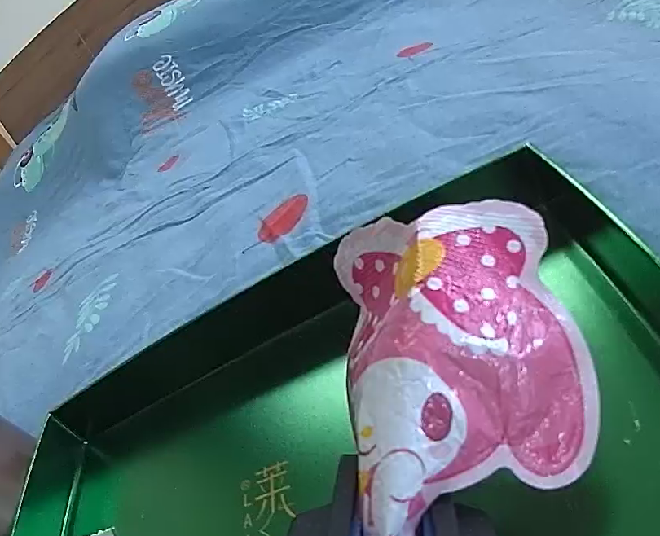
[request] distance camera pixel column 161, row 269
(in inches)
[reply] 15.2
[request] So how far away from us is pixel column 537, row 54 in this picture? (in inches)
[reply] 13.6
[request] how far away is pixel column 128, row 337 from pixel column 21, row 76
(in inches)
[reply] 64.9
[request] what depth is pixel column 266, row 114 at
(in inches)
[reply] 24.1
